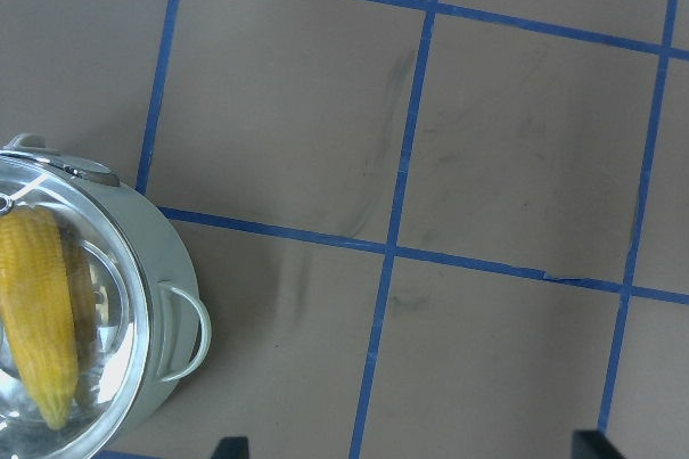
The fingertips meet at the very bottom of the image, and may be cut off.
Input: 12 centimeters forward along the gripper axis — would that still leave it short of the corn seen at (x=37, y=314)?
Output: yes
Input: Which side of the fingers is the pot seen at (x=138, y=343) on, and how far over? Reply in plain English.
Output: Lining my fingers up with the pot takes a sideways move of 17.6 centimeters to the left.
Input: Is the lid found on the right side of the jaws from the camera's view?
Output: no
Input: Looking at the image, is the corn seen at (x=37, y=314) situated on the gripper's left or right? Reply in plain English.
Output: To bring the tool in line with the corn seen at (x=37, y=314), nudge it left.
Input: What distance along the pointing axis separates the jaws from the pot? Reply in plain English.
Output: For the fingertips to be even with the pot, the arm must advance 21.5 centimeters.
